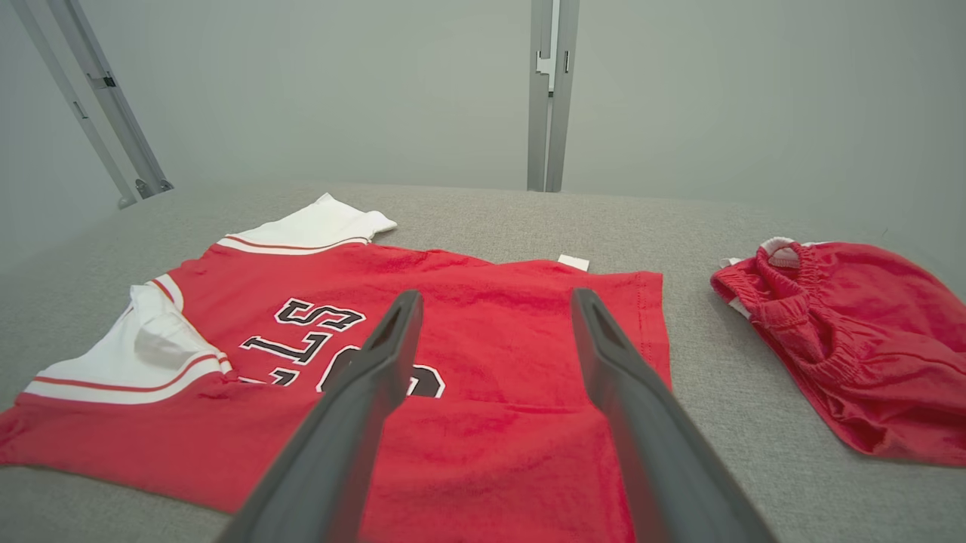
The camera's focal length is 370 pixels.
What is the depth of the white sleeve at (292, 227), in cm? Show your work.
Physical span ≈ 16.6 cm
Edge pixels: (218, 242), (378, 211)
Span in pixels = √((378 − 218)² + (242 − 211)²) = 163 px
Distance = focal length × physical span / span in pixels = 370 × 16.6 / 163 = 37.7 cm
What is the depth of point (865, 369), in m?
0.206
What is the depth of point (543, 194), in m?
0.485
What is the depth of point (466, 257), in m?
0.334
